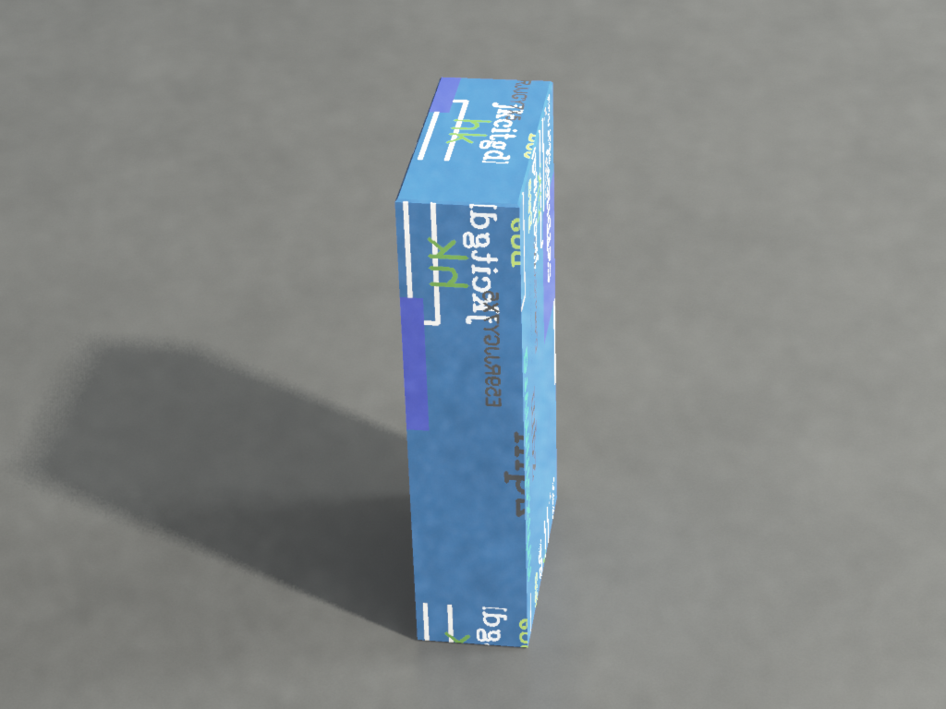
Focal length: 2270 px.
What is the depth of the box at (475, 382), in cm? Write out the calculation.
Actual size ≈ 19.6 cm
Opposite edges: (473, 78), (478, 643)
Size in the image = √((478 - 473)² + (643 - 78)²) = 565 px
Depth = focal length × actual size / size in the image = 2270 × 19.6 / 565 = 78.7 cm
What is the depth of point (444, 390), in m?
0.743
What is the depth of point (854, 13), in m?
1.251
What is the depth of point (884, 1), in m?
1.264
